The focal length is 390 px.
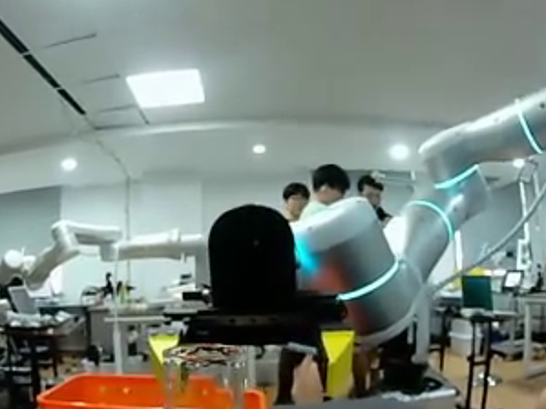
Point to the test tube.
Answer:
[203,386]

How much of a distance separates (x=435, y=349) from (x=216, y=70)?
3316 mm

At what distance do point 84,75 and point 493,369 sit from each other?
4.612 metres

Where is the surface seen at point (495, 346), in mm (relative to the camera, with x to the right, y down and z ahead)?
(2676, 1463, 3776)

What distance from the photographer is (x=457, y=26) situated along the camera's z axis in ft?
7.908

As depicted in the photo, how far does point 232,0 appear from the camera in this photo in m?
2.183

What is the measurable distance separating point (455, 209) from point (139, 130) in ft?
11.989

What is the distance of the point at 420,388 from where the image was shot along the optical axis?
197.1 cm

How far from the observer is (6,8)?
1698mm

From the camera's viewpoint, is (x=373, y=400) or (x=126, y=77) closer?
(x=373, y=400)

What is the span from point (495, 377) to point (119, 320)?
3.401m

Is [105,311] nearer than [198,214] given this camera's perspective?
Yes

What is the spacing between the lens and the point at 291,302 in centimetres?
29.8

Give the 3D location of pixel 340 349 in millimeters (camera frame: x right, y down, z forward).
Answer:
(40, 80, 206)

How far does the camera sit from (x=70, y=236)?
1514mm

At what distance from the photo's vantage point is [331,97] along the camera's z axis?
3.660 m

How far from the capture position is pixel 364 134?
431.9cm

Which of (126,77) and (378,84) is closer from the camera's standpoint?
(126,77)
